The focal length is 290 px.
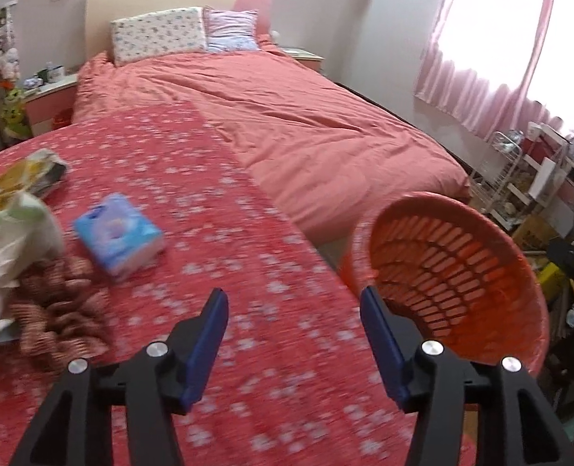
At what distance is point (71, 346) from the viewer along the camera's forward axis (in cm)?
11.0

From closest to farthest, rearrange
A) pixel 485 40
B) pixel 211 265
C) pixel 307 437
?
pixel 307 437 < pixel 211 265 < pixel 485 40

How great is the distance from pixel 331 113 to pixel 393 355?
114.6 centimetres

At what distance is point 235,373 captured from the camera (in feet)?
0.499

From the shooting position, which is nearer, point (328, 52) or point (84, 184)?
point (84, 184)

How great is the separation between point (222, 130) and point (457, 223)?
0.741 metres

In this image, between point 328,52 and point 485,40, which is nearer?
point 485,40

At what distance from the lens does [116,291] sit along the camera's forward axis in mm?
172

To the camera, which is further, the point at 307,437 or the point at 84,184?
the point at 84,184

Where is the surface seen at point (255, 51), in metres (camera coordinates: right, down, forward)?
(-0.240, -1.308, 1.750)

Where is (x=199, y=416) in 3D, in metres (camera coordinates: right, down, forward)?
(-0.049, 0.102, 0.129)

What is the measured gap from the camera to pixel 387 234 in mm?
346

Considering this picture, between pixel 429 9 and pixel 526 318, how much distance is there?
2.692 m

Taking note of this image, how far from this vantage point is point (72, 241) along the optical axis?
7.50 inches

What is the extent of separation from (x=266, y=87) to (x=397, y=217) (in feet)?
3.769

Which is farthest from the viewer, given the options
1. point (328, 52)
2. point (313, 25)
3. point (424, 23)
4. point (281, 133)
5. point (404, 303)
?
point (328, 52)

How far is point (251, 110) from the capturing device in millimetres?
1020

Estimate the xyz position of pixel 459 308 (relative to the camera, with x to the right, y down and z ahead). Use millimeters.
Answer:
(270, 121, 379)

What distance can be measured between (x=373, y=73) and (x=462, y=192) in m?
2.045

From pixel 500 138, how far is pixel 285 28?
199.9 centimetres

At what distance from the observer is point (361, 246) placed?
0.254 meters

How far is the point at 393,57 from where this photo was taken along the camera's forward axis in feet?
7.240

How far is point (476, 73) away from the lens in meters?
1.593
